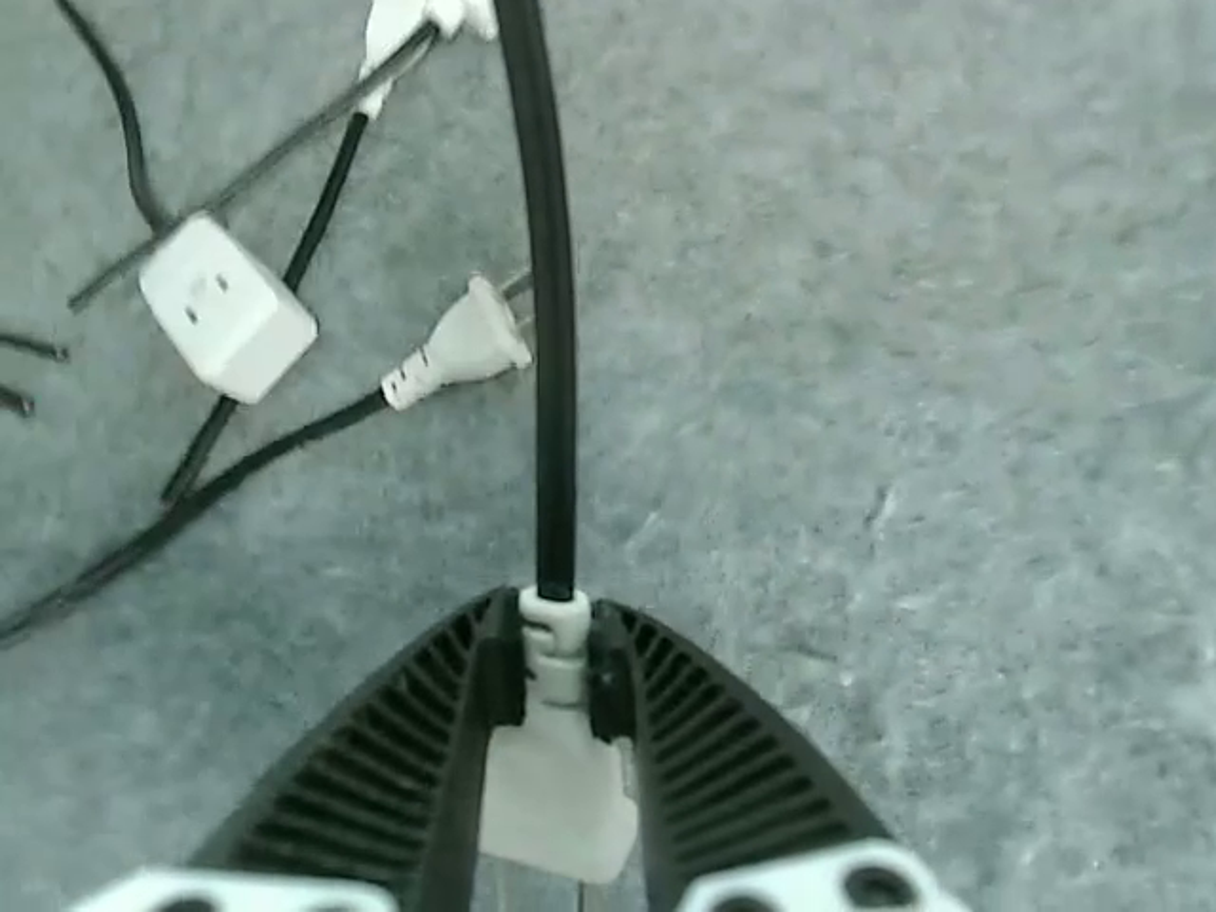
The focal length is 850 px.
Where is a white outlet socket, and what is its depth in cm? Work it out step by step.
Location: (225, 304)
Opposite edges: (154, 251), (286, 371)
Apparent size = sqrt((286 - 154)^2 + (371 - 251)^2) = 178 px
Real size: about 5.2 cm
Depth = focal length * real size / apparent size = 850 * 5.2 / 178 = 24.8 cm
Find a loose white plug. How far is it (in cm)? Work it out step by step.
Location: (462, 342)
Opposite edges: (380, 381), (511, 315)
Apparent size = sqrt((511 - 380)^2 + (381 - 315)^2) = 147 px
Real size: about 3.9 cm
Depth = focal length * real size / apparent size = 850 * 3.9 / 147 = 22.6 cm
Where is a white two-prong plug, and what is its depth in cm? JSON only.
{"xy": [553, 770], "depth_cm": 12.5}
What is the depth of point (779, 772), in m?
0.090
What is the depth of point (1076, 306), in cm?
18.7
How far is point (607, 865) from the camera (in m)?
0.135
